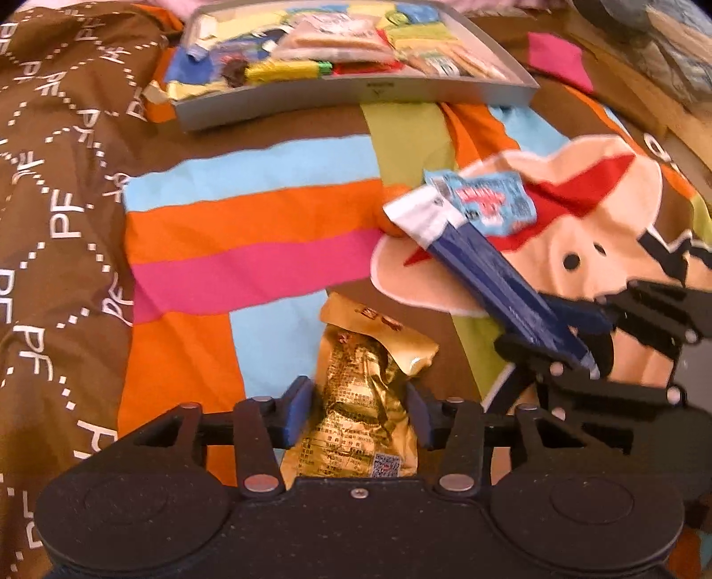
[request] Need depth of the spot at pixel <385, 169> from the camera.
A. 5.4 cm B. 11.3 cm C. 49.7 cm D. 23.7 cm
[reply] D. 23.7 cm
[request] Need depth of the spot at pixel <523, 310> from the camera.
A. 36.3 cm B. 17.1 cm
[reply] B. 17.1 cm
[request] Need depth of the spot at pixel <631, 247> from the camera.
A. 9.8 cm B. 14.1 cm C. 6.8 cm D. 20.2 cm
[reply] D. 20.2 cm
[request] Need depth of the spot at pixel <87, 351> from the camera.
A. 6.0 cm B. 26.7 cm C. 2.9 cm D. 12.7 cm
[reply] D. 12.7 cm
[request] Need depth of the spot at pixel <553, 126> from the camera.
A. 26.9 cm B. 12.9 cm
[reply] A. 26.9 cm
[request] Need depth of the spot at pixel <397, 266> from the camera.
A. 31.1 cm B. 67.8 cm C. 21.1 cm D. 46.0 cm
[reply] C. 21.1 cm
